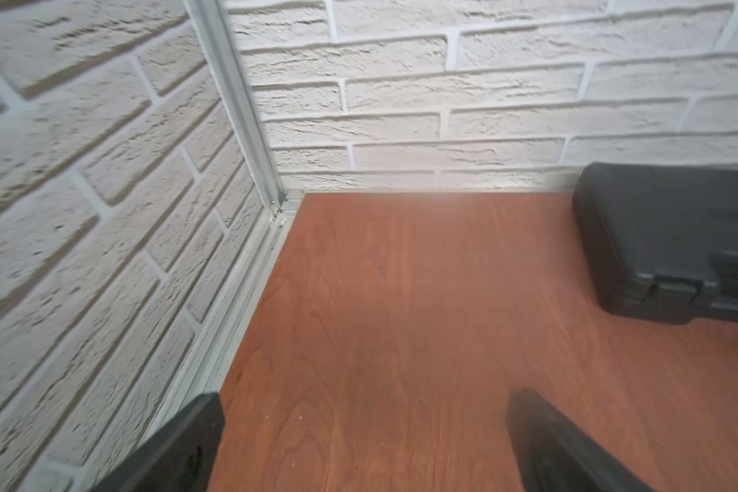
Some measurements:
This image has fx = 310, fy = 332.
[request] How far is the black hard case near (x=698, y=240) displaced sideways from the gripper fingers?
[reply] Roughly 0.320 m right.
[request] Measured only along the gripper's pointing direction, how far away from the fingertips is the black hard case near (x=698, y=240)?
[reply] The black hard case near (x=698, y=240) is 0.196 m ahead.
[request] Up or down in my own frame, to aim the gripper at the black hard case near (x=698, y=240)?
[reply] In the gripper's own frame, the vertical direction toward the black hard case near (x=698, y=240) is down.
